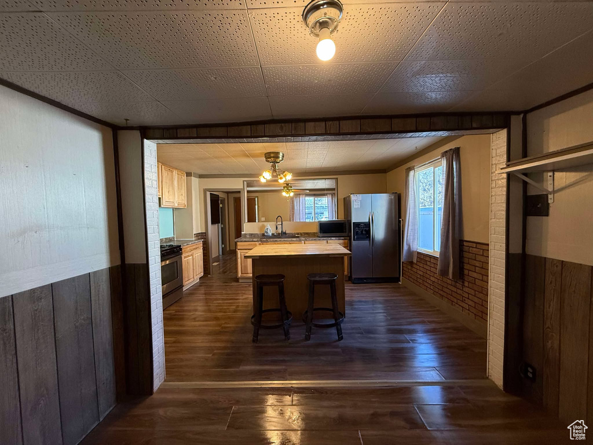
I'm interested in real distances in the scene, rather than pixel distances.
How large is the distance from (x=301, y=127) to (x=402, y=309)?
2907mm

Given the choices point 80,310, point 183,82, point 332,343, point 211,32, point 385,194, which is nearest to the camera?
point 211,32

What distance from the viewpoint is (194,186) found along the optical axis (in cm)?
524

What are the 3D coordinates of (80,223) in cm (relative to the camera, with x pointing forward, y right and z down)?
(158, -141, 1)

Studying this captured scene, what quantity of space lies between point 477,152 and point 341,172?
2.90 m

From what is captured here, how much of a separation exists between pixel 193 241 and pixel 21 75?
3.90 metres

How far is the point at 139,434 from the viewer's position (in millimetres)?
1580

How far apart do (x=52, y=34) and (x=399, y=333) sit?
135 inches

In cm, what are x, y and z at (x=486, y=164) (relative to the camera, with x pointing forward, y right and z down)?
(253, 197, -61)

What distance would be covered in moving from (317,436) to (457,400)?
1.09 m

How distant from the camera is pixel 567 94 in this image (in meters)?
1.48

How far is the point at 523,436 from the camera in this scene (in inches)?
59.2

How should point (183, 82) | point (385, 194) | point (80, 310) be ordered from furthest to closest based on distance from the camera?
point (385, 194), point (80, 310), point (183, 82)

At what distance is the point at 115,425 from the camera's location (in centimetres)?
165

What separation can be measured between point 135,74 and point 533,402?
3266 millimetres

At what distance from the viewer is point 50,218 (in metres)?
1.40

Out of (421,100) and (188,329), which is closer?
(421,100)

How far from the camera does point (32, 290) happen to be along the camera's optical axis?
1307mm

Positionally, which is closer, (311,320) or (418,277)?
(311,320)

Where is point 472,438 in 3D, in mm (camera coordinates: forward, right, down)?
(1495, 1083, 1333)

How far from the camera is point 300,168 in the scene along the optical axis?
197 inches

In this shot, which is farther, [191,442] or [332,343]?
[332,343]

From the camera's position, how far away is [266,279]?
2.69 m
